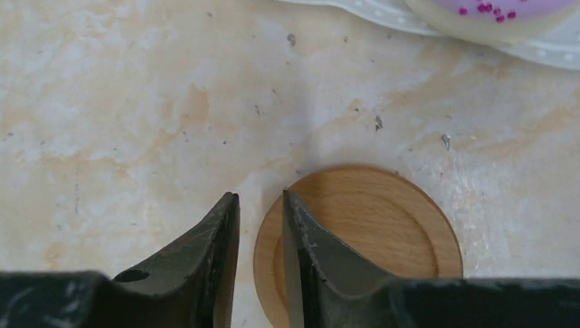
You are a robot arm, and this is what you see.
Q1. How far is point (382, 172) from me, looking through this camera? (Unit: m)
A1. ~0.171m.

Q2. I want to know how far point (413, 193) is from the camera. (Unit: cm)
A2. ~16.8cm.

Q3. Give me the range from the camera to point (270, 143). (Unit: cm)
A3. ~18.4cm.

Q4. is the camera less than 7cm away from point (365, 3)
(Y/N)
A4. N.

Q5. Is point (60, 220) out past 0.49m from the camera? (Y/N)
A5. N.

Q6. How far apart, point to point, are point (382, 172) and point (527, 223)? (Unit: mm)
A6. ~63mm.

